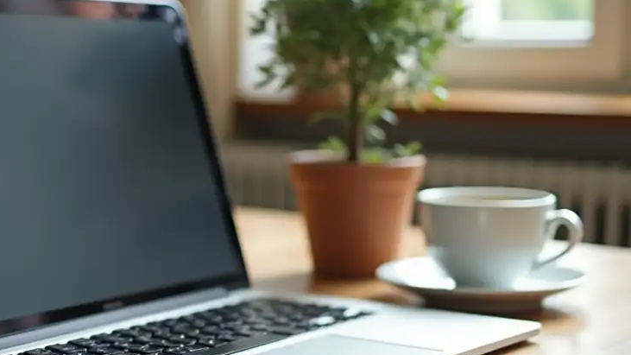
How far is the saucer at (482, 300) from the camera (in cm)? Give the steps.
Edge pixels: (376, 272), (579, 283)
Real span ≈ 17.1 cm
Span in pixels = √((579 - 376)² + (283 - 272)²) = 203 px
Focal length ≈ 1310 px
Depth = focal length · real span / span in pixels = 1310 · 17.1 / 203 = 110.3 cm
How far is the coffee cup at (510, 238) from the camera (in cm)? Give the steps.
Edge pixels: (423, 232), (583, 232)
Real span ≈ 13.6 cm
Span in pixels = 583 - 423 = 160 px
Depth = focal length · real span / span in pixels = 1310 · 13.6 / 160 = 111.3 cm
